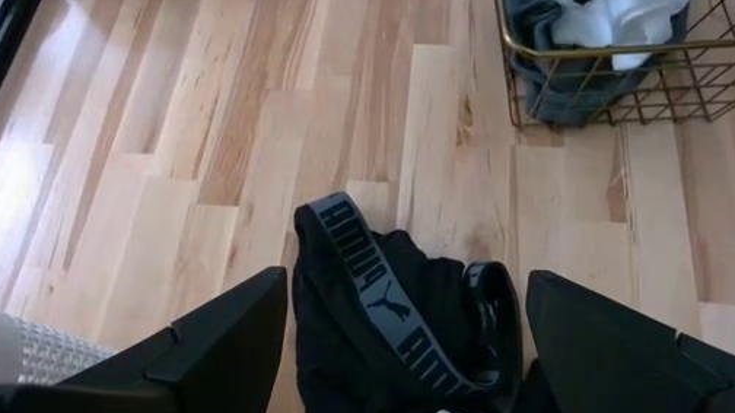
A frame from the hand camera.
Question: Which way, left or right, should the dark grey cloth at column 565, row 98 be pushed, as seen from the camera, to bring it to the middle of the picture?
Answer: Left.

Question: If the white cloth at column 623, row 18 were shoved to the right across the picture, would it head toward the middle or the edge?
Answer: The edge.

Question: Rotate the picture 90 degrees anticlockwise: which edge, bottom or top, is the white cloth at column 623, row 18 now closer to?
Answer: Top.

